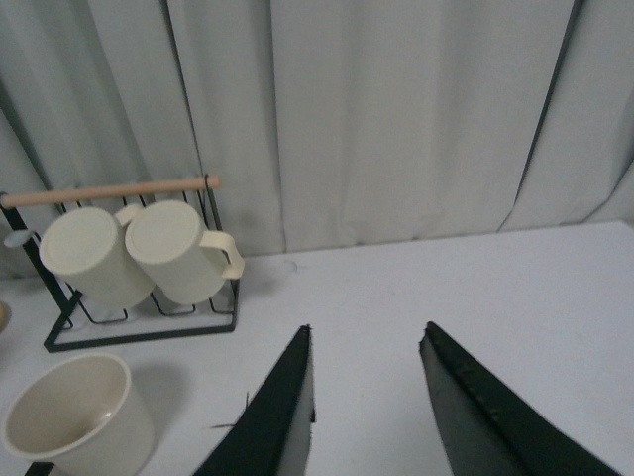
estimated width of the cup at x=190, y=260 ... 70 millimetres
